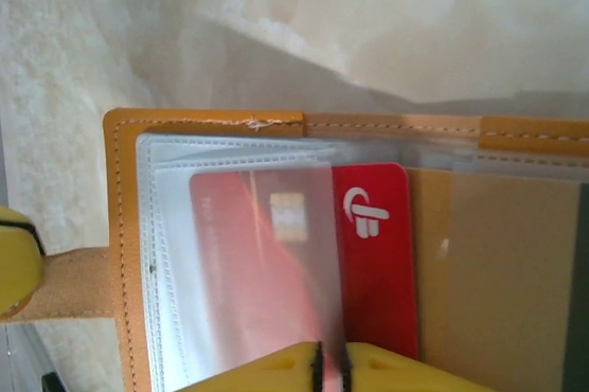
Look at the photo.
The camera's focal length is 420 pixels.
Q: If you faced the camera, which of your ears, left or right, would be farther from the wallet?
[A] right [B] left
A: A
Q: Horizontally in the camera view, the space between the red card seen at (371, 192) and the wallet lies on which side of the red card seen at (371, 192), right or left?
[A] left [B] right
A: B
